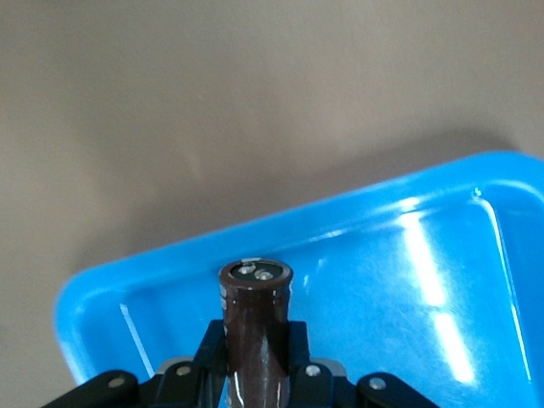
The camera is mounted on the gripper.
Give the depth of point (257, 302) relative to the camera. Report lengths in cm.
~13.6 cm
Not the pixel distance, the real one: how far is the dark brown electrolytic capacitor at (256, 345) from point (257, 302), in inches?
~0.7 in
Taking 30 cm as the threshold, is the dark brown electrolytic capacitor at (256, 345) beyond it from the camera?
no
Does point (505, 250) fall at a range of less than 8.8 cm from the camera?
no
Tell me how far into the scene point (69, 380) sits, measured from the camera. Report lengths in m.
~0.247 m
